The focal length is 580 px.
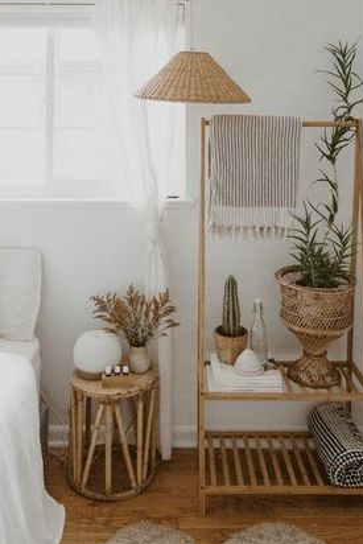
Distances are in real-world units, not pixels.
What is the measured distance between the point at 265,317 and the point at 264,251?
0.32 metres

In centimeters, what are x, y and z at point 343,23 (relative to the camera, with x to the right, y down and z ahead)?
(76, -117, 265)

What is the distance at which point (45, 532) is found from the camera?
217 centimetres

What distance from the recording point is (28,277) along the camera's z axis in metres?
2.67

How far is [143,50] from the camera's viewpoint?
2564 millimetres

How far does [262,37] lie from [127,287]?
1.35 meters

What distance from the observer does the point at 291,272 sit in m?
2.57

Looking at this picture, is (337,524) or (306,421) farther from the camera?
(306,421)

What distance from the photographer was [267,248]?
9.14 ft

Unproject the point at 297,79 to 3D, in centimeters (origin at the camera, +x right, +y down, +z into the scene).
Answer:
(54, -91, 267)

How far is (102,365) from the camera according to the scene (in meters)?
2.52

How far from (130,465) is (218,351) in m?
0.59

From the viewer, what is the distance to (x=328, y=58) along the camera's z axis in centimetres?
266

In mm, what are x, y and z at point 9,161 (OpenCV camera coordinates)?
(-855, -550, 2793)

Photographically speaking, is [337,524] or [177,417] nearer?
[337,524]

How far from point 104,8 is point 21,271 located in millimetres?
1277

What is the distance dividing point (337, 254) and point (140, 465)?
1.23m

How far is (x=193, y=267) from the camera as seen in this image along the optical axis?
2790 millimetres

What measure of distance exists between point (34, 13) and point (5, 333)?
1.52 m

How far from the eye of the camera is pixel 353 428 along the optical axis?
2.63m
